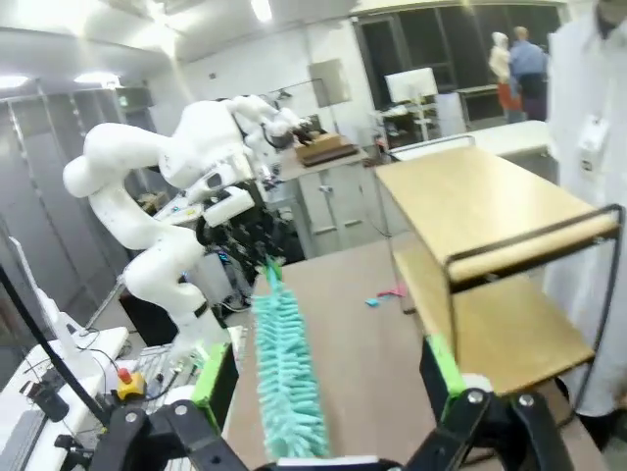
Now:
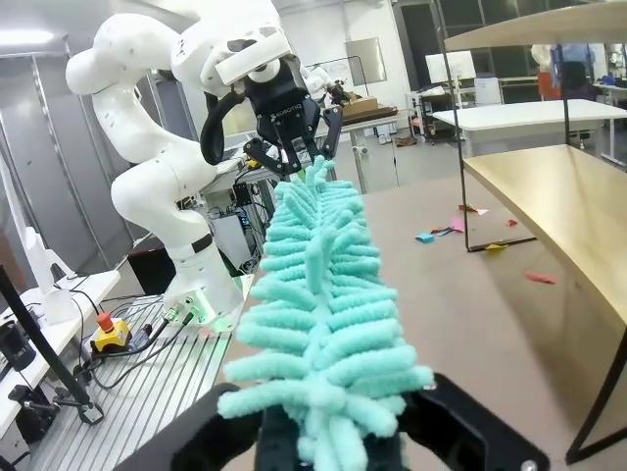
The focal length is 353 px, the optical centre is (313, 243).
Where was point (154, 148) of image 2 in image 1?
[152, 238]
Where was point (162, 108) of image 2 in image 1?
hidden
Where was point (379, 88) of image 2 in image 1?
[344, 109]
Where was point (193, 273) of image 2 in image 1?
[194, 334]
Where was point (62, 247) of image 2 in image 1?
[50, 286]
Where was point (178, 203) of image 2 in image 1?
[178, 279]
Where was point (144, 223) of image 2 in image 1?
[153, 299]
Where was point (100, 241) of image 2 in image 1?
[85, 279]
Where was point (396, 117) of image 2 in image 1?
[356, 154]
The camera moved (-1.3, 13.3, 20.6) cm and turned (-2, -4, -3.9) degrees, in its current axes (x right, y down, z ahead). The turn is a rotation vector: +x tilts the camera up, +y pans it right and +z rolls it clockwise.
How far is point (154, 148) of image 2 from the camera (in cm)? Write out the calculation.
Same point in image 1: (152, 238)
Lens distortion: too large to triangulate
Depth by eye ≈ 69.9 cm
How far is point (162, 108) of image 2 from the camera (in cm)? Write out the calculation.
Same point in image 1: hidden, so can't triangulate
Depth by eye ≈ 469.8 cm
